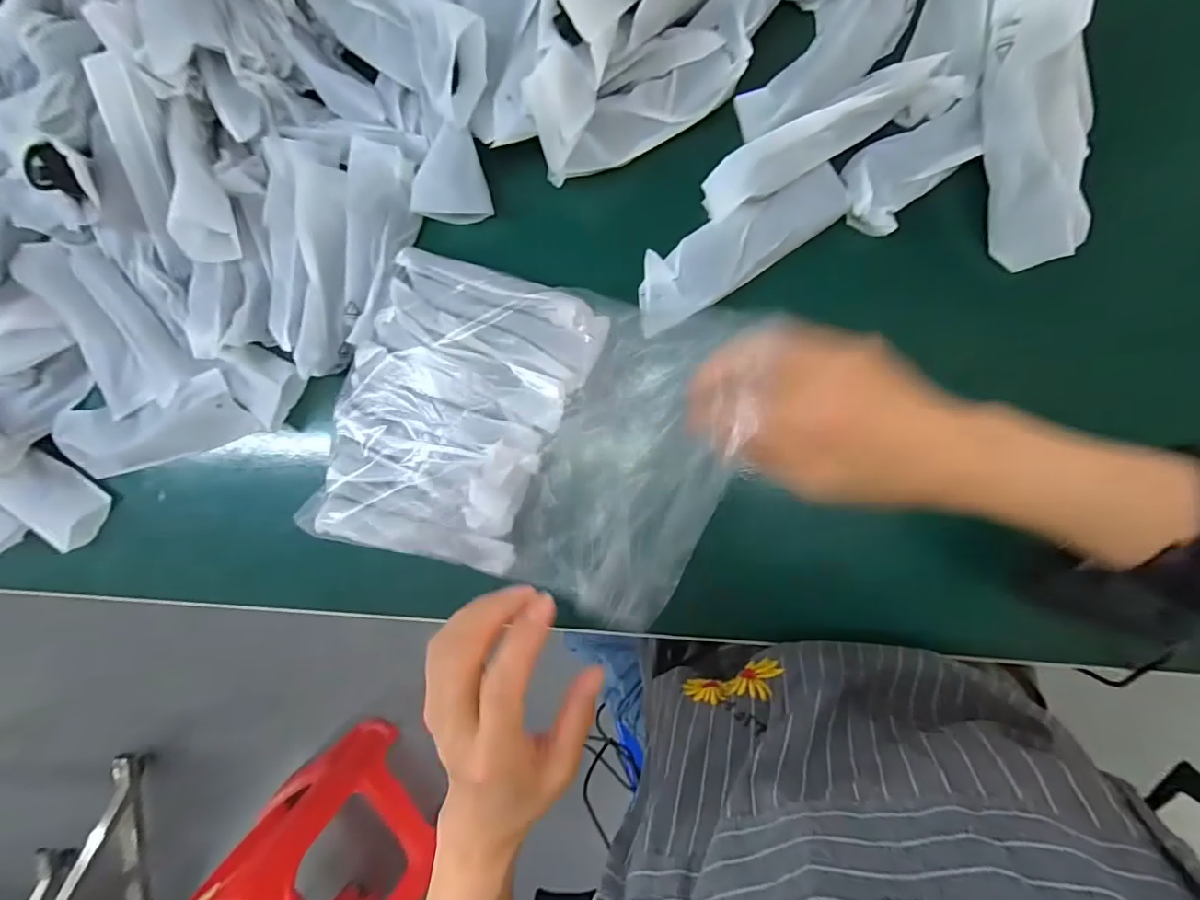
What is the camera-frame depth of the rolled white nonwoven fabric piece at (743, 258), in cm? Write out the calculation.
Edges: (638, 297), (845, 196)
Physical size across the view ≈ 15.6 cm
Size in the image = √((845 - 638)² + (297 - 196)²) = 230 px
Focal length ≈ 520 px
Depth = focal length × physical size / size in the image = 520 × 15.6 / 230 = 35.3 cm
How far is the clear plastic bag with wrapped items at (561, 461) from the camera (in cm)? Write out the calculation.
Edges: (351, 367), (728, 486)
Physical size across the view ≈ 28.3 cm
Size in the image = √((728 - 351)² + (486 - 367)²) = 395 px
Depth = focal length × physical size / size in the image = 520 × 28.3 / 395 = 37.3 cm
